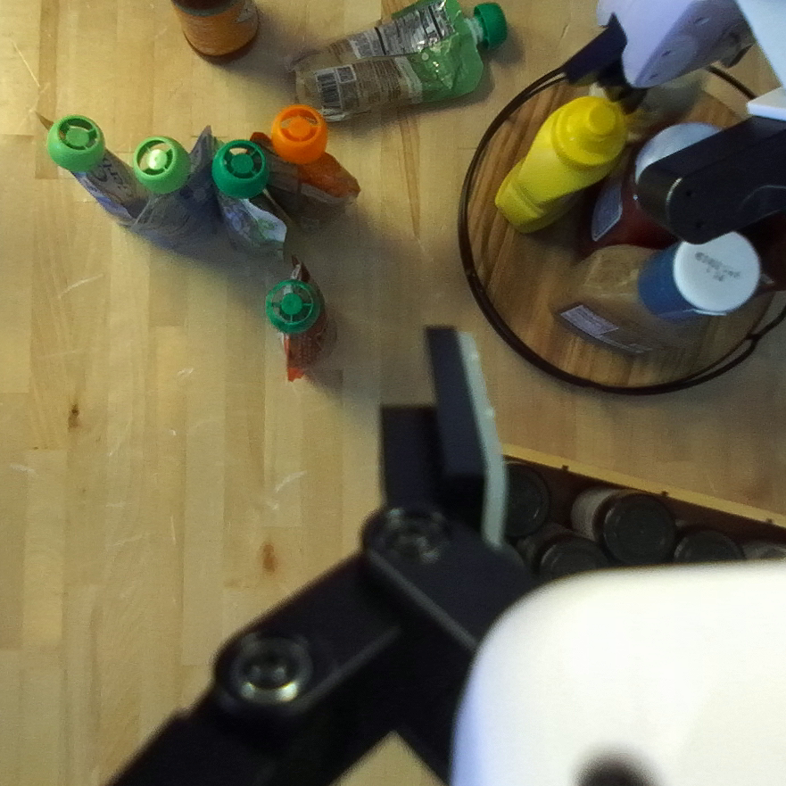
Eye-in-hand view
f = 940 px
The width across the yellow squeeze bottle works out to 42 mm.
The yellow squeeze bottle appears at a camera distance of 523 mm.
